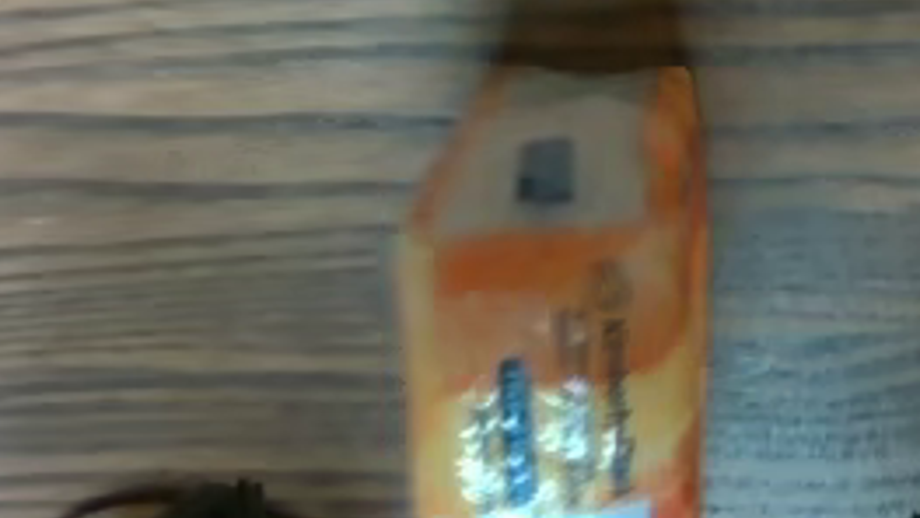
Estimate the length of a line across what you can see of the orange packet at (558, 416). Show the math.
True size ≈ 2.6 cm
Opposite edges: (411, 416), (701, 416)
Size in the image = 701 - 411 = 290 px
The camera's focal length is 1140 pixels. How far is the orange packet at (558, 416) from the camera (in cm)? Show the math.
Depth = focal length * true size / size in the image = 1140 * 2.6 / 290 = 10.2 cm
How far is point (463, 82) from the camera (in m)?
0.144
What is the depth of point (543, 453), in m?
0.098
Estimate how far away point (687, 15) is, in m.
0.138
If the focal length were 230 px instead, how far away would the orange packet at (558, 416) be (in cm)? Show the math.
Depth = focal length * true size / size in the image = 230 * 2.6 / 290 = 2.1 cm
